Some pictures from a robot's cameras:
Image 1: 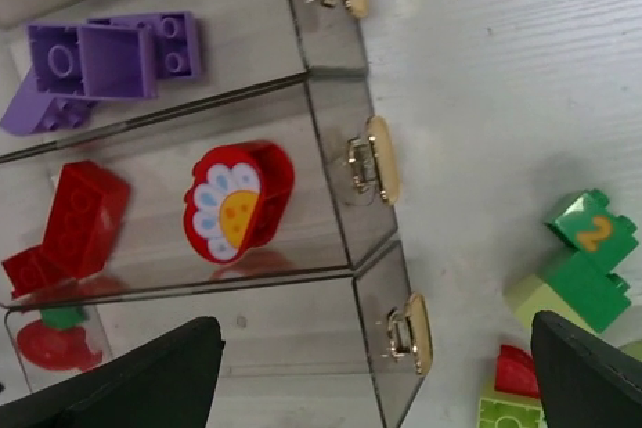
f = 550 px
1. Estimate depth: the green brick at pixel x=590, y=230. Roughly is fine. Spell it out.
two hundred twenty-six millimetres
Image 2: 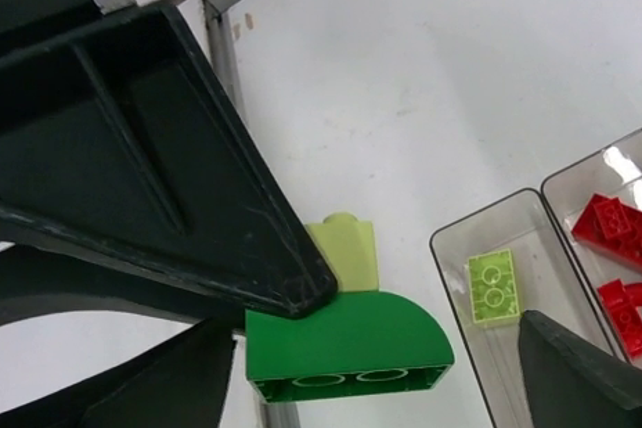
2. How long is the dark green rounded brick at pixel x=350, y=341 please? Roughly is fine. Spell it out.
forty-six millimetres
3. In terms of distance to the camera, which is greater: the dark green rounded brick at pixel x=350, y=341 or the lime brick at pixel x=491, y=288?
the lime brick
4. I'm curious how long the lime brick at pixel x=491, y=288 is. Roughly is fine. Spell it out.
forty-seven millimetres
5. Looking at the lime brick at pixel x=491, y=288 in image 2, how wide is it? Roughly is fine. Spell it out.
thirty-three millimetres
